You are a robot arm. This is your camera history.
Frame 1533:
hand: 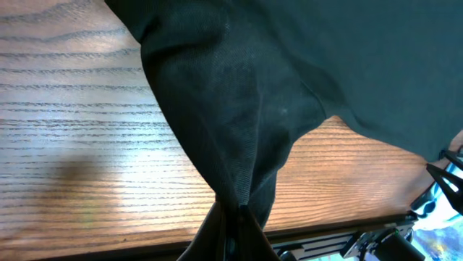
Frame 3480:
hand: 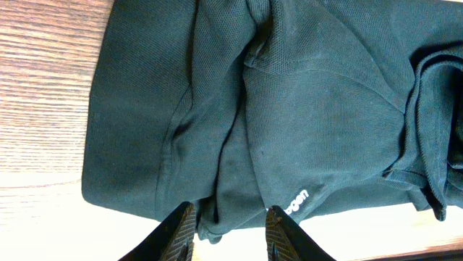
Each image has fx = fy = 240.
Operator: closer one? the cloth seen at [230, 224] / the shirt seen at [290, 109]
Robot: the shirt
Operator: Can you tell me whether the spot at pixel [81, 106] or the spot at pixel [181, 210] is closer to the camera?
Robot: the spot at pixel [181, 210]
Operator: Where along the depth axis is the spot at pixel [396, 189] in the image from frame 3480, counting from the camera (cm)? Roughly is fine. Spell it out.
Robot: twenty-five centimetres
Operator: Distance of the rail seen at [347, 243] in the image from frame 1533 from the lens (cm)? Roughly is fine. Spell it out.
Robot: forty-one centimetres
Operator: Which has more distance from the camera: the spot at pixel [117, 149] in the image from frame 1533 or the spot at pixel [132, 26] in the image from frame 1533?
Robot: the spot at pixel [117, 149] in the image from frame 1533
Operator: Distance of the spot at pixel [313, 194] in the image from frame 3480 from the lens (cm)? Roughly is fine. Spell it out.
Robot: twenty-one centimetres
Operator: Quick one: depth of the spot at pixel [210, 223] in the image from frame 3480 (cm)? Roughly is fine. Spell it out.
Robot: twenty centimetres
